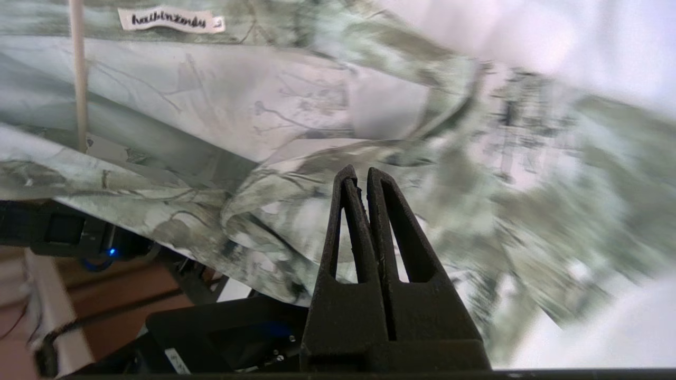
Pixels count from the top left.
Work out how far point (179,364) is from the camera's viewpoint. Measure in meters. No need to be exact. 0.29
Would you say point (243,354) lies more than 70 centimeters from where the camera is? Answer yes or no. No
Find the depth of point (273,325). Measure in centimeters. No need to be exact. 44
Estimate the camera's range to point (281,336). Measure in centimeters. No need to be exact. 45
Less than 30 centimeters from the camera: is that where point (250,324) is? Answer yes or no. No
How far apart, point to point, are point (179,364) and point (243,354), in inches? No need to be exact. 4
